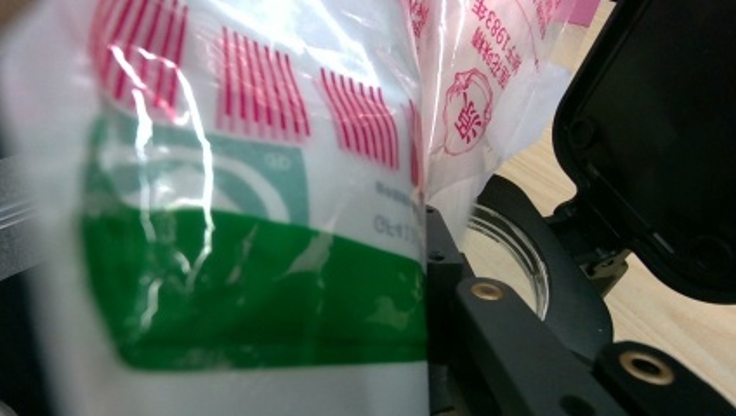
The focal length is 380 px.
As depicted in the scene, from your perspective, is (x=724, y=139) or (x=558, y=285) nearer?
(x=724, y=139)

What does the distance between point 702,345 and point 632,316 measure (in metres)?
0.029

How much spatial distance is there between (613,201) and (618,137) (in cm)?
1.9

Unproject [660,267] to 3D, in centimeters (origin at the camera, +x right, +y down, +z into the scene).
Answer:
(7.6, 1.6, 9.7)

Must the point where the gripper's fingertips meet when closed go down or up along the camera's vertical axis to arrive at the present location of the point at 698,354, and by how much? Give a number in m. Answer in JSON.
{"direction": "down", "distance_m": 0.061}

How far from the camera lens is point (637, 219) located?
104mm

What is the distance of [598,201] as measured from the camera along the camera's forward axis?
11.6 cm

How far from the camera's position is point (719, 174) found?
0.278ft

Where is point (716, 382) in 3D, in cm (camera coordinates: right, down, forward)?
(15.2, 7.6, 16.4)

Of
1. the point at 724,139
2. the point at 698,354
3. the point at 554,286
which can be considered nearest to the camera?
the point at 724,139

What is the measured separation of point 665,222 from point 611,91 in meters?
0.040

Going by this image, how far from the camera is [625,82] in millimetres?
105

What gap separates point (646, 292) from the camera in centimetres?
19.4

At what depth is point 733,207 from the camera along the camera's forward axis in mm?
83

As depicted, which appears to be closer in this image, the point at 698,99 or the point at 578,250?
the point at 698,99

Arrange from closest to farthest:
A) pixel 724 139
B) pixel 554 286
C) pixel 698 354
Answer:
pixel 724 139, pixel 554 286, pixel 698 354

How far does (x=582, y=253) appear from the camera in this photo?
0.115 meters

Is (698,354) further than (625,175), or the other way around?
(698,354)

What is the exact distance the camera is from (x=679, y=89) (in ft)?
0.300

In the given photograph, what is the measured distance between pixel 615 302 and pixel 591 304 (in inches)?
4.42

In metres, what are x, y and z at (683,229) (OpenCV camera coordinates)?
(0.078, 0.005, 0.093)

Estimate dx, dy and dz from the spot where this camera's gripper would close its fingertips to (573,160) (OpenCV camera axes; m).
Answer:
(0.059, -0.022, 0.011)

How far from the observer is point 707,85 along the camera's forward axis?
0.086m

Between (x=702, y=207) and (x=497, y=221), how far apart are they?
0.162 feet

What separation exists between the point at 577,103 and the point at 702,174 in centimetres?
4.3

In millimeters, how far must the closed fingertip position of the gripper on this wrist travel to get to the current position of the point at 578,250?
57
